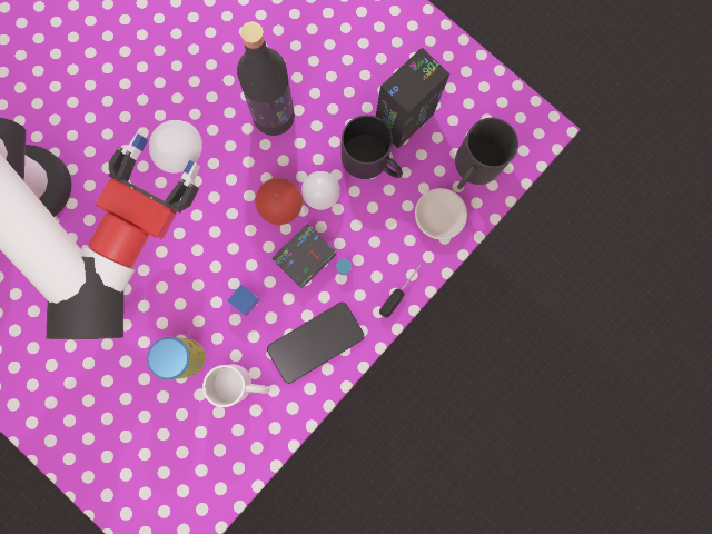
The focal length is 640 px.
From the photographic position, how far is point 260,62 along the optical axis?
3.005 feet

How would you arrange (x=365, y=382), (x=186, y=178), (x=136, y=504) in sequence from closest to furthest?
(x=186, y=178) → (x=136, y=504) → (x=365, y=382)

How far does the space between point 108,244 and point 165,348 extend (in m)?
0.183

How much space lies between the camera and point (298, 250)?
1.095 m

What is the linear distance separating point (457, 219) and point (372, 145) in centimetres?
20.5

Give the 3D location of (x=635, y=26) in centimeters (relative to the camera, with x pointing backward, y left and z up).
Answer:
(-207.2, -91.0, 78.4)

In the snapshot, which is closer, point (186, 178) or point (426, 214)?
point (186, 178)

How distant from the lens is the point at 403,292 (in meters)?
1.103

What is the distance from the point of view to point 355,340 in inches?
43.16

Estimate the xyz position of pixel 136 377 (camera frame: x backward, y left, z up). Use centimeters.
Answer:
(-108.5, 37.4, -18.9)

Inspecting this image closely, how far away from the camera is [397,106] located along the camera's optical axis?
0.999 m

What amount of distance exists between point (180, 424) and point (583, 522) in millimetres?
1320

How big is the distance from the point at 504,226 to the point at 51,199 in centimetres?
131.5

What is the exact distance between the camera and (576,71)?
6.705 feet

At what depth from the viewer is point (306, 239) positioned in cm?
109.8

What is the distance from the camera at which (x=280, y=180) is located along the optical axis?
3.525ft

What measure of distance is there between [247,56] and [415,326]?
1.164 metres

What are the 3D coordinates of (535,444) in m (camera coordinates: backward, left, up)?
(-1.877, -0.530, -0.523)

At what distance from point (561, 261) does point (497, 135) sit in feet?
3.117

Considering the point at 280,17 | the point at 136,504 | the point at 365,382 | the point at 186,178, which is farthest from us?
the point at 365,382

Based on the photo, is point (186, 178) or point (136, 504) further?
point (136, 504)

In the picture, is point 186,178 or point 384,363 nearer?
point 186,178

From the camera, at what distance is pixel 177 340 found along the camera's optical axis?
0.976m
